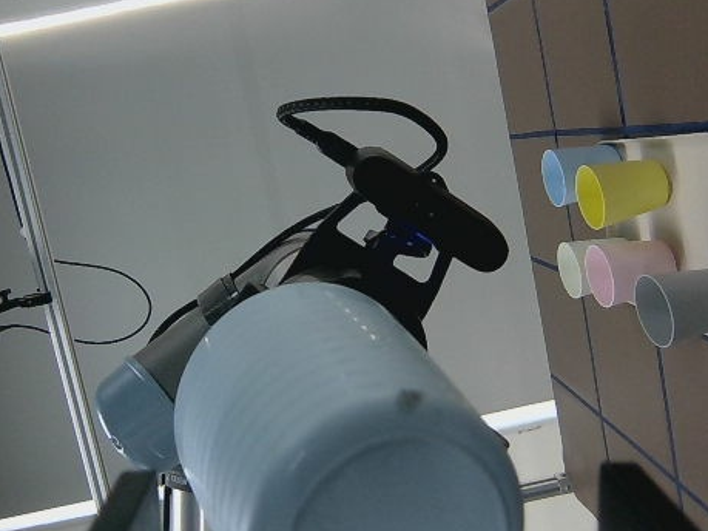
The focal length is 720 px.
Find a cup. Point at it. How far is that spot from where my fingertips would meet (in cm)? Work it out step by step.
Where the fingertips would meet: at (375, 484), depth ~ 16.0 cm
Cup: at (684, 303), depth ~ 70.2 cm
Forward = object depth - fingertip depth = 70.2 - 16.0 = 54.2 cm
Right of the fingertips ~ 34.2 cm
Down from the fingertips ~ 1.9 cm
Total distance = sqrt(forward**2 + right**2 + down**2) = sqrt(54.2**2 + 34.2**2 + 1.9**2) = 64.1 cm
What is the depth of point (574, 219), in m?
1.124
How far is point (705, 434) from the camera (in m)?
0.855
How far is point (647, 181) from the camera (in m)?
0.810
